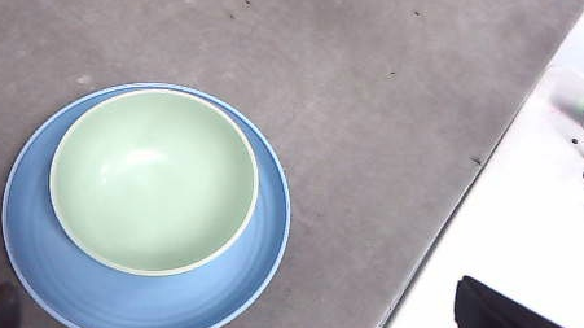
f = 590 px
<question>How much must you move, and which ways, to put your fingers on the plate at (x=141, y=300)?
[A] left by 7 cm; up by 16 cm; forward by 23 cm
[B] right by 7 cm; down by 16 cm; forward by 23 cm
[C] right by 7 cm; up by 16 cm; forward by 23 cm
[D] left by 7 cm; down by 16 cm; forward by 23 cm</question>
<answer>[D]</answer>
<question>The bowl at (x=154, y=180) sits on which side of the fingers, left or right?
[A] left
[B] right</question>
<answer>[A]</answer>
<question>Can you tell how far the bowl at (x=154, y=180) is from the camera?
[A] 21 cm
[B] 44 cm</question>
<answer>[B]</answer>
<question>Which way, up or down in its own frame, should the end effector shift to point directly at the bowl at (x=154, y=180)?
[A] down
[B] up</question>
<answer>[A]</answer>
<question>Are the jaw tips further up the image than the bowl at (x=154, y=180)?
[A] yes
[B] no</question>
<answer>[B]</answer>
